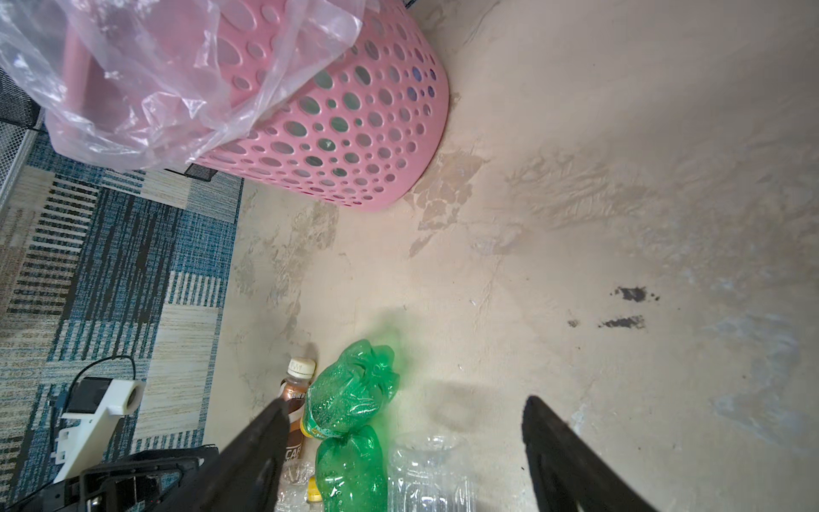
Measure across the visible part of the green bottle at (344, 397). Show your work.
Actual size ≈ 11.8 cm
Edge pixels: (306, 435), (392, 350)
Apparent size = √((392 − 306)² + (435 − 350)²) = 121 px
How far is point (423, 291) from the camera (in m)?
0.29
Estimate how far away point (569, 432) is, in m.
0.08
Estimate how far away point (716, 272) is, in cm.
15.9
